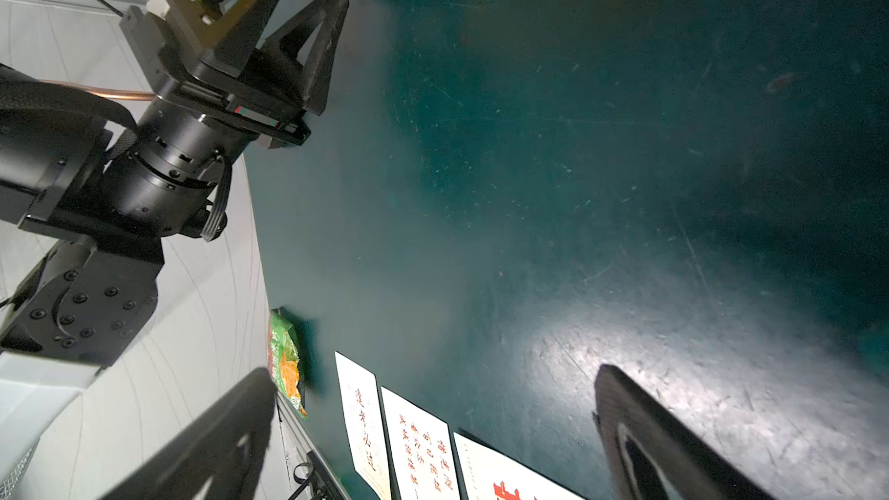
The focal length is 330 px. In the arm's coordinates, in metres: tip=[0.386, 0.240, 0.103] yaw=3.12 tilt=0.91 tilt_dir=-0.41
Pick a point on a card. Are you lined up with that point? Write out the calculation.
Card: at (421, 449)
Spot straight below the gripper: (581, 297)
Error right in the image ≈ -0.121 m
Error up in the image ≈ -0.171 m
Image right, in the arm's axes = (cos(yaw), sin(yaw)) = (cos(3.12), sin(3.12)) = (-1.000, 0.022)
Image up, in the arm's axes = (-sin(yaw), cos(yaw)) = (-0.022, -1.000)
Move = error right · image right + error up · image up = -0.121 · (-1.000, 0.022) + (-0.171) · (-0.022, -1.000) = (0.125, 0.168) m
New position = tip + move = (0.386, 0.240) + (0.125, 0.168) = (0.511, 0.408) m
Distance to move = √(0.125² + 0.168²) = 0.209 m
Lined up (within 0.02 m)? 0.209 ≥ 0.02, so no
